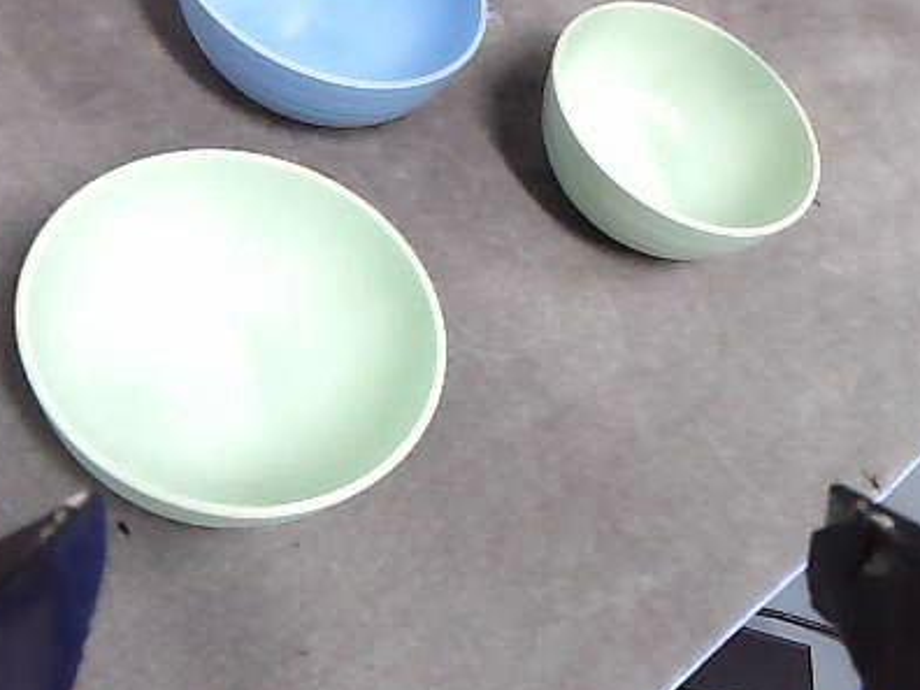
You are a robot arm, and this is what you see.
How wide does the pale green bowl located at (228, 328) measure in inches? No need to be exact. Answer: 5 in
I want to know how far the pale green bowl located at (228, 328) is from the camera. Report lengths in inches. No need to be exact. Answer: 15 in
